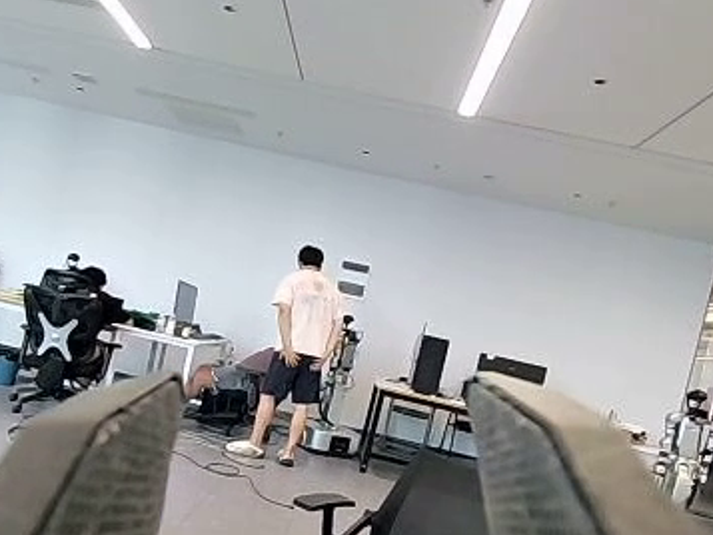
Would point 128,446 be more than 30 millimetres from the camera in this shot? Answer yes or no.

yes

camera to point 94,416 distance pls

70 millimetres

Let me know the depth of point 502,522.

82 millimetres

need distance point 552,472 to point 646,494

9 millimetres

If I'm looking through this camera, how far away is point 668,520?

61 millimetres

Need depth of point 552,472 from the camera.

68 millimetres

